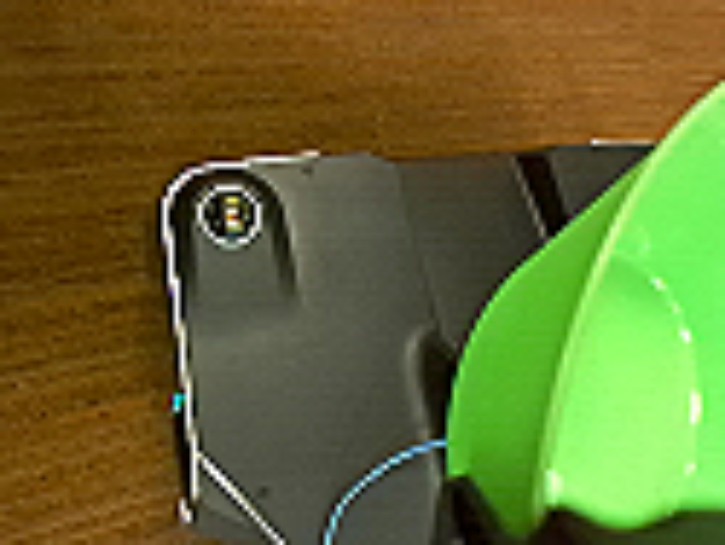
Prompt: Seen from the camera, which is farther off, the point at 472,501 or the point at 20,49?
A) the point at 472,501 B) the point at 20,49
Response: B)

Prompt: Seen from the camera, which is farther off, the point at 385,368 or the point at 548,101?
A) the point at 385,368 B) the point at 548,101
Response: B)

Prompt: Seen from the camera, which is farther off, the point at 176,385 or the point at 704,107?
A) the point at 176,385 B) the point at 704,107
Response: A)

